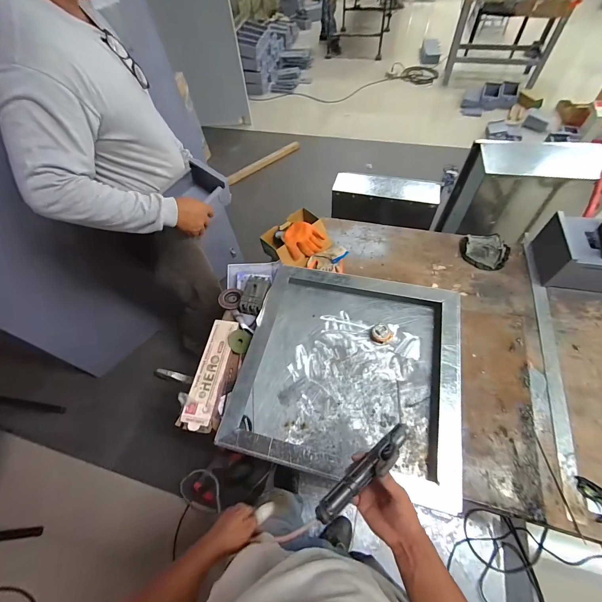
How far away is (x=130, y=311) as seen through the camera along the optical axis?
6.795ft

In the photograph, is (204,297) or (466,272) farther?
(204,297)

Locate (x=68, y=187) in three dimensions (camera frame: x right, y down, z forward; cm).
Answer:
(-50.6, -24.7, 63.4)

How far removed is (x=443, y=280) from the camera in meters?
1.053

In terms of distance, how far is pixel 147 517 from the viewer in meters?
2.003

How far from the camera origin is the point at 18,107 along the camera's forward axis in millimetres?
569

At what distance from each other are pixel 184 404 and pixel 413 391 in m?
0.657

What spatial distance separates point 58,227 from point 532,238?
2.380 m

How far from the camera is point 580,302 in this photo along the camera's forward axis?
1014mm

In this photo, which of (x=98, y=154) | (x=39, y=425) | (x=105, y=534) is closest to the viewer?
(x=98, y=154)

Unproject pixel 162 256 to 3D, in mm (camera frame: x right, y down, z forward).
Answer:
(-502, -162, 1062)

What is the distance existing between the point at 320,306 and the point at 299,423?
37.4 centimetres

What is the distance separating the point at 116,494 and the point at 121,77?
232.7 cm

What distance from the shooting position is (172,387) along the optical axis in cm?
179.6

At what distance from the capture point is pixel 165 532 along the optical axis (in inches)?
79.93

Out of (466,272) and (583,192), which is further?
(583,192)

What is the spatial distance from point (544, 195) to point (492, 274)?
715 mm

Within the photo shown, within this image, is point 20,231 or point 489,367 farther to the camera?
point 20,231

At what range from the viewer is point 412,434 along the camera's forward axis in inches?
30.94

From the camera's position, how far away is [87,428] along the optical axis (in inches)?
61.92

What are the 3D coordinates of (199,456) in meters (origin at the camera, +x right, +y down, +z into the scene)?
(-0.527, 0.808, 1.520)

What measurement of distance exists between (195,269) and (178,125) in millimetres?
659

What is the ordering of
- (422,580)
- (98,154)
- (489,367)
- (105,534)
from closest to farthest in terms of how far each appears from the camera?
(422,580) < (98,154) < (489,367) < (105,534)
